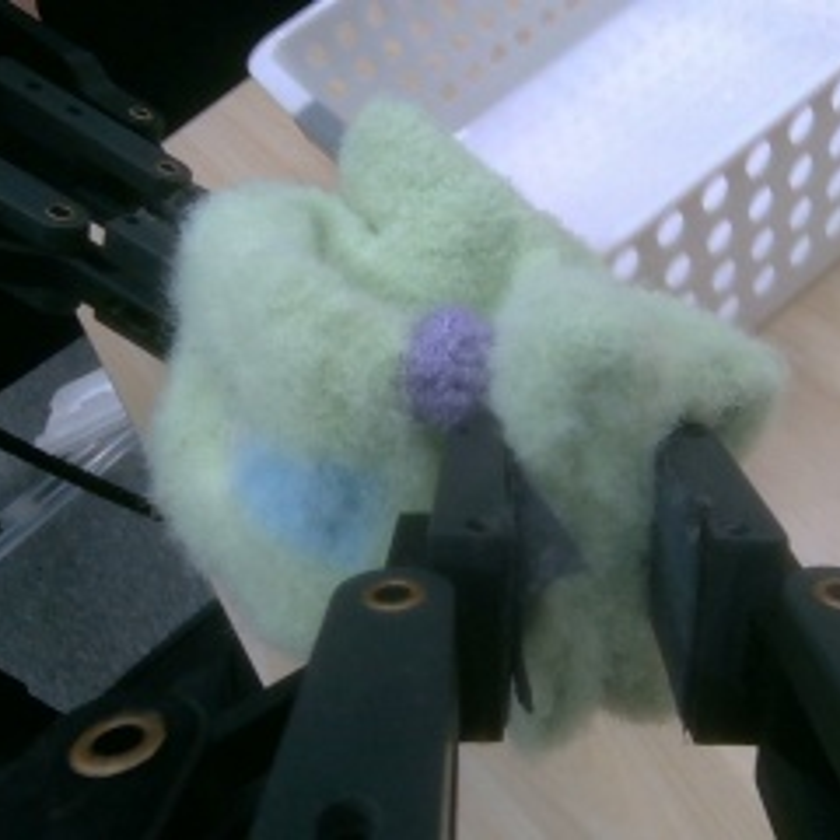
<question>Which direction of camera yaw, right or left, would bring the basket at [708, 110] closer to the middle of the image?
A: right B: left</question>
<answer>A</answer>
<question>To approach the basket at [708, 110], should a gripper at the image's centre head right or left in the picture?
A: left B: right</question>
<answer>B</answer>
